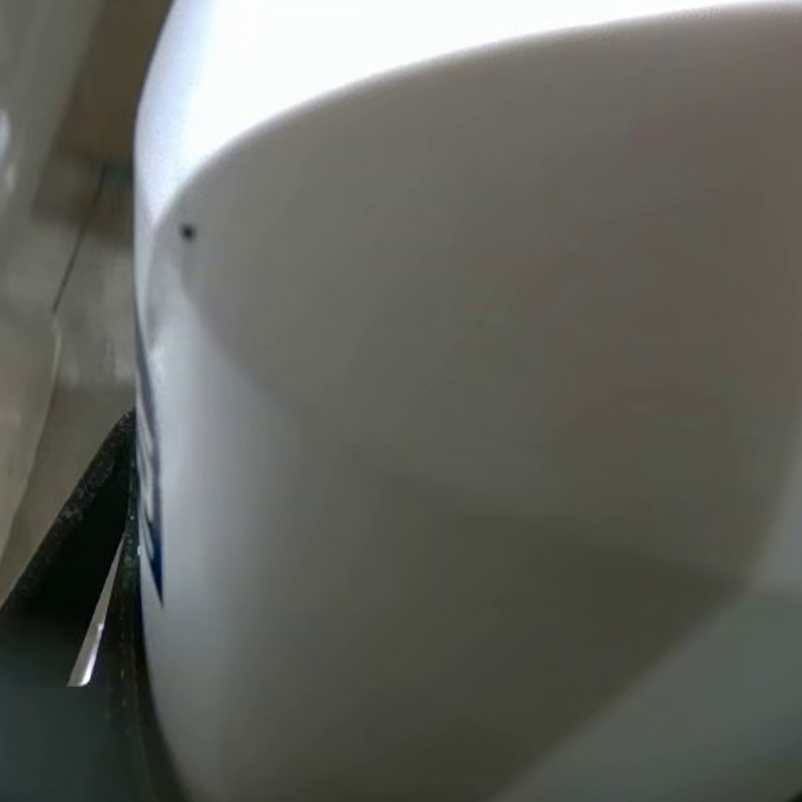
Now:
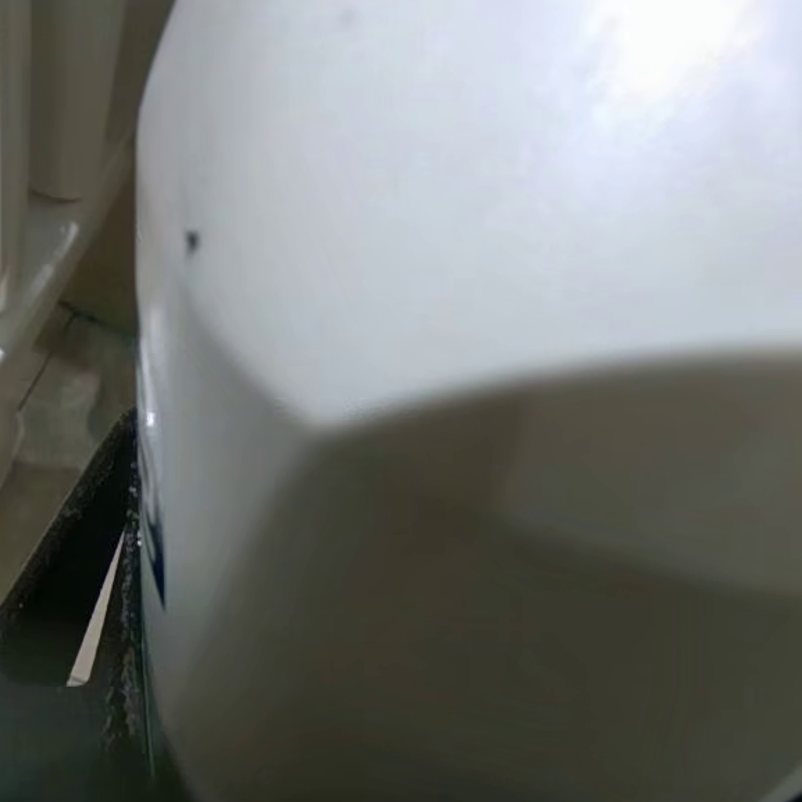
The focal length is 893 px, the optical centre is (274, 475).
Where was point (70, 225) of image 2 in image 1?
out of view
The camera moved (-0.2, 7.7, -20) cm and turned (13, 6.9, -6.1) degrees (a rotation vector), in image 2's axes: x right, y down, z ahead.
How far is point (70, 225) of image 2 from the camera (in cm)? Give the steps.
Match in image 1: out of view, so can't triangulate
Estimated depth ~ 48.9 cm
